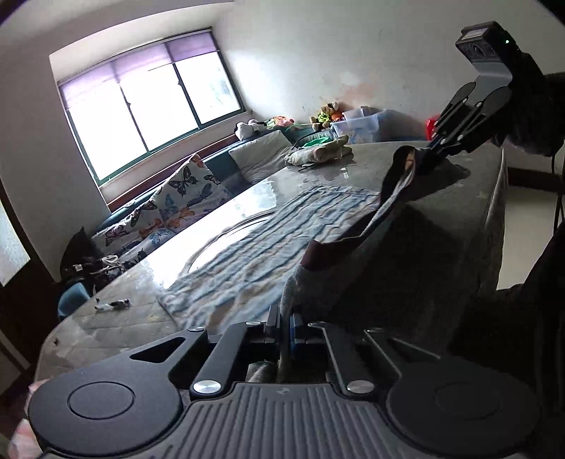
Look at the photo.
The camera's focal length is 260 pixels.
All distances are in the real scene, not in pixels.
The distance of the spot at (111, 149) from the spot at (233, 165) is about 4.8 ft.
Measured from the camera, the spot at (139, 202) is 6.1 ft away.
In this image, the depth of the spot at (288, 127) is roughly 8.2 ft.
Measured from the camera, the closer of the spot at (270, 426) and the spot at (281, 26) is the spot at (270, 426).
